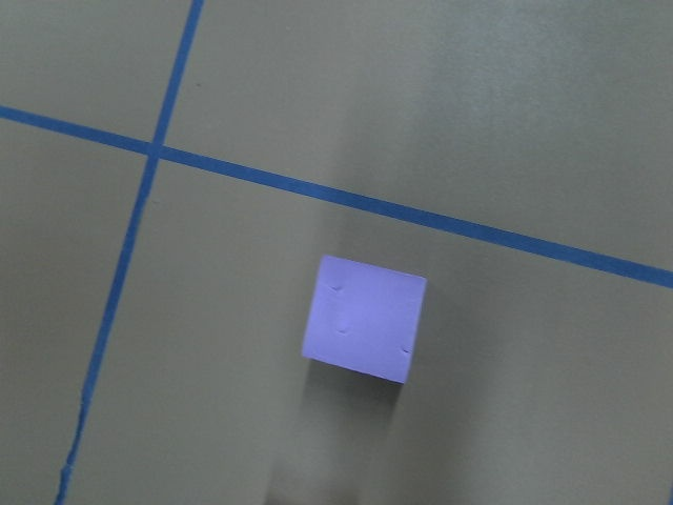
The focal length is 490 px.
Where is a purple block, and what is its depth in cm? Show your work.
Position in the image: (365, 307)
Edges: (311, 307), (415, 330)
Size in the image = √((415 − 311)² + (330 − 307)²) = 107 px
Physical size ≈ 6.2 cm
Distance = focal length × physical size ÷ size in the image = 490 × 6.2 ÷ 107 = 28.4 cm
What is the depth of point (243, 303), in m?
0.368
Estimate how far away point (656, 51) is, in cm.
31.6
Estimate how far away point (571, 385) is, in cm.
30.9
